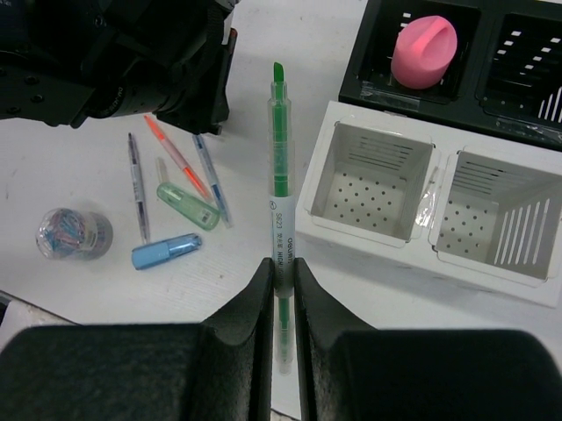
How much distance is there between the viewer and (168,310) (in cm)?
40.0

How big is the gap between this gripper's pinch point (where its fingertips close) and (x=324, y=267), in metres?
0.237

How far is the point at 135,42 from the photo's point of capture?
0.196 metres

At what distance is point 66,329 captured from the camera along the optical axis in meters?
0.034

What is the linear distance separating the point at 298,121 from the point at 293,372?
281 mm

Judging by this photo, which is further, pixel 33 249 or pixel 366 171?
pixel 33 249

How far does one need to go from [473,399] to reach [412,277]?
1.173 feet

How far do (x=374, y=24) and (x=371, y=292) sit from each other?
0.254 meters

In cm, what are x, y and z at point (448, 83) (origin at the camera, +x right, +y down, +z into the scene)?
(12.6, -10.4, 26.8)

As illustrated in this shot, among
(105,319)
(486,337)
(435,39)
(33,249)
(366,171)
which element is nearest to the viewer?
(486,337)

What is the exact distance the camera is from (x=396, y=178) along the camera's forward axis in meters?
0.354

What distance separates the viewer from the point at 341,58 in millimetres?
407

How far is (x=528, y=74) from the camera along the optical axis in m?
0.312

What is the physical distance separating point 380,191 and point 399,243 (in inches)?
4.79

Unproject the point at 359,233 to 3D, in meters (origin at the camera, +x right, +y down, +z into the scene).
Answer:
(0.052, 0.013, 0.250)

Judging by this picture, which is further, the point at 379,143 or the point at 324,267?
the point at 324,267

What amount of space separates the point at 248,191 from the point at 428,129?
0.706 feet

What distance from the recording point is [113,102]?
21.6 centimetres

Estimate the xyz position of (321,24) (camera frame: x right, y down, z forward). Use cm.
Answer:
(4.1, -23.3, 41.6)

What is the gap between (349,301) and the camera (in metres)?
0.371

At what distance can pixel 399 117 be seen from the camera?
25.8 centimetres

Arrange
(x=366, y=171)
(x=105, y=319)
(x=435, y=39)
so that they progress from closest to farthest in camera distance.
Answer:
(x=435, y=39), (x=366, y=171), (x=105, y=319)

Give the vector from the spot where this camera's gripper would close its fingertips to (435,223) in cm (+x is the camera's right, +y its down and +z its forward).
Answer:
(10.6, -1.3, 9.3)

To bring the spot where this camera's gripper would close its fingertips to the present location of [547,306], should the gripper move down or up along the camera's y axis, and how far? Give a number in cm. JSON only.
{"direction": "down", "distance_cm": 4.3}

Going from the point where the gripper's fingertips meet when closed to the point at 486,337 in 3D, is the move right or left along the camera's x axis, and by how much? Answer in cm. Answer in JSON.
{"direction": "right", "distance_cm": 2.1}

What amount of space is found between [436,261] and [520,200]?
11.8cm

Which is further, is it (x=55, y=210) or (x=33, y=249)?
(x=33, y=249)
